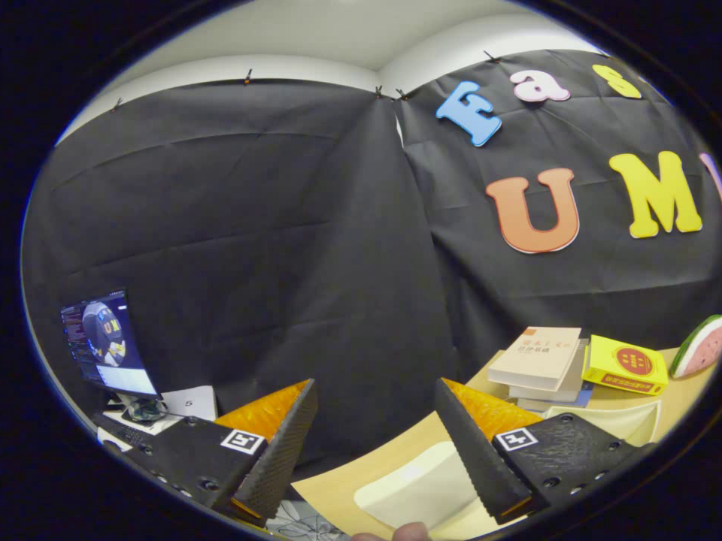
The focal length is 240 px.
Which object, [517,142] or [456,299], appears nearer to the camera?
[517,142]

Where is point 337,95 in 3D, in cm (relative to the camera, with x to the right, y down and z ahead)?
(-13.9, -94.4, 84.0)

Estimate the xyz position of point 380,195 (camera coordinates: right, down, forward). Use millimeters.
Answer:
(74, -340, 918)

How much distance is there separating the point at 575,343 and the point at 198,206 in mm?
1177

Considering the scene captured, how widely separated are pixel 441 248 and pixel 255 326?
0.81m

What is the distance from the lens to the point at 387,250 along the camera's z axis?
912 millimetres

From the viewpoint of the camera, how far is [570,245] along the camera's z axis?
0.56 m

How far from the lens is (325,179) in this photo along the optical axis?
83.6 cm

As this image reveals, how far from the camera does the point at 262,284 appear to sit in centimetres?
74.9

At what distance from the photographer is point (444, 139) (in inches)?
34.82

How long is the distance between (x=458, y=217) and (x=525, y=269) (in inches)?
14.31

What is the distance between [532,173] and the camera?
2.055 ft

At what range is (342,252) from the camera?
33.53 inches

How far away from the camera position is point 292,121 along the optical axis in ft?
2.49

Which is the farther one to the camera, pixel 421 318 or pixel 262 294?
pixel 421 318

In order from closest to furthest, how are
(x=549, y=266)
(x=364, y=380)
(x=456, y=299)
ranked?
1. (x=549, y=266)
2. (x=364, y=380)
3. (x=456, y=299)

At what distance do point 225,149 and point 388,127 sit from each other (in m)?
0.74
